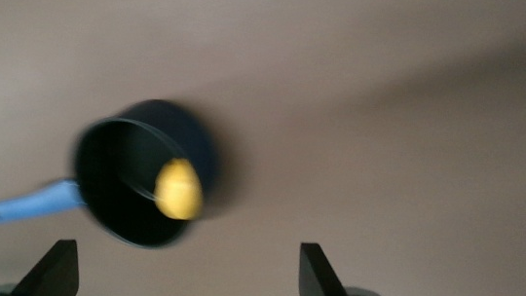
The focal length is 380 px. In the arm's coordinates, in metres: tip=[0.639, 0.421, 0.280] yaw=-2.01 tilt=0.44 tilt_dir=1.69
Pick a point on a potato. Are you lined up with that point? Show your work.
Potato: pixel (179, 189)
Going straight down, the gripper lands at: (300, 84)
Error right in the image ≈ -0.124 m
Error up in the image ≈ -0.122 m
Image right, in the arm's axes = (cos(yaw), sin(yaw)) = (cos(-2.01), sin(-2.01)) = (-0.425, -0.905)
Image up, in the arm's axes = (-sin(yaw), cos(yaw)) = (0.905, -0.425)
Move = error right · image right + error up · image up = -0.124 · (-0.425, -0.905) + (-0.122) · (0.905, -0.425) = (-0.058, 0.164) m
New position = tip + move = (0.639, 0.421) + (-0.058, 0.164) = (0.581, 0.585) m
Distance to move = √((-0.058)² + 0.164²) = 0.174 m
Lined up (within 0.02 m)? 0.174 ≥ 0.02, so no
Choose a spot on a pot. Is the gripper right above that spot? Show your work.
Pot: pixel (144, 171)
Going straight down, the gripper lands at: (300, 84)
Error right in the image ≈ -0.201 m
Error up in the image ≈ -0.137 m
Image right, in the arm's axes = (cos(yaw), sin(yaw)) = (cos(-2.01), sin(-2.01)) = (-0.425, -0.905)
Image up, in the arm's axes = (-sin(yaw), cos(yaw)) = (0.905, -0.425)
Move = error right · image right + error up · image up = -0.201 · (-0.425, -0.905) + (-0.137) · (0.905, -0.425) = (-0.039, 0.240) m
New position = tip + move = (0.639, 0.421) + (-0.039, 0.240) = (0.600, 0.661) m
Distance to move = √((-0.039)² + 0.240²) = 0.243 m
Lined up (within 0.02 m)? 0.243 ≥ 0.02, so no
